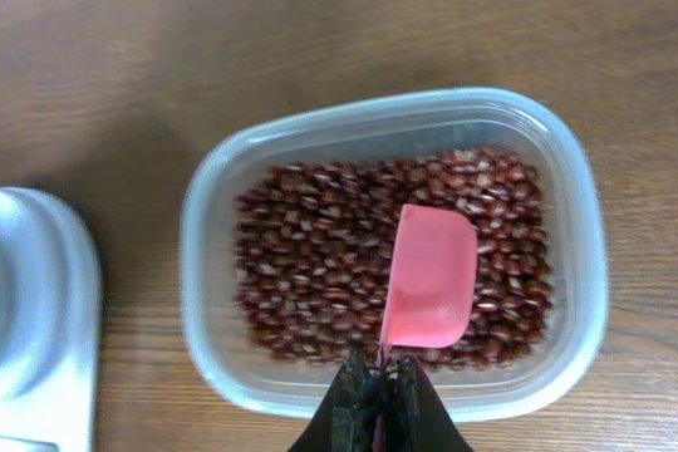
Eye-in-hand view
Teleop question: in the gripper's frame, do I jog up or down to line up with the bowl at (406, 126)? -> Up.
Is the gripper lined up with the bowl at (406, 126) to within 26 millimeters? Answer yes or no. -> No.
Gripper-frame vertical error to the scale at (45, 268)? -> Down by 5.4 centimeters.
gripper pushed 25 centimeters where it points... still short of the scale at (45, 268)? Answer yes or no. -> No.
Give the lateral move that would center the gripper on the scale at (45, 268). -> Left by 20.9 centimeters.
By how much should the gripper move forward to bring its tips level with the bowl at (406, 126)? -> 8.8 centimeters.
